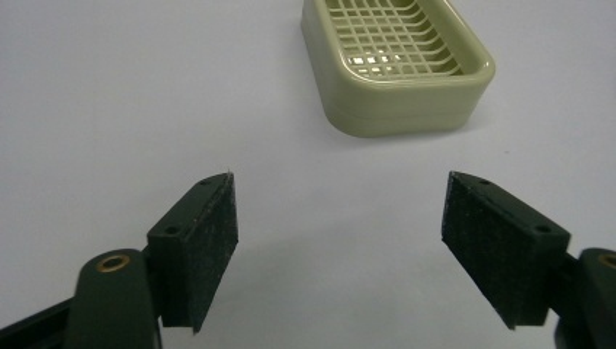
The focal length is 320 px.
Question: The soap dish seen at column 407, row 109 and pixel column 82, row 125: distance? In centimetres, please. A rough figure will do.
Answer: approx 17 centimetres

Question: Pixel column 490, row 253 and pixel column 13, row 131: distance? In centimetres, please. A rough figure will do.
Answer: approx 21 centimetres

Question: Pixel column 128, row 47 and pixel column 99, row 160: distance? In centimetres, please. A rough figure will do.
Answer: approx 9 centimetres

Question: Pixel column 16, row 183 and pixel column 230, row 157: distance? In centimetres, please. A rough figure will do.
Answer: approx 10 centimetres

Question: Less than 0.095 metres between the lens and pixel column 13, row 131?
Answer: No.

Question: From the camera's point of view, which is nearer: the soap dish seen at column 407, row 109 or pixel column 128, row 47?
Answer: The soap dish seen at column 407, row 109 is nearer.

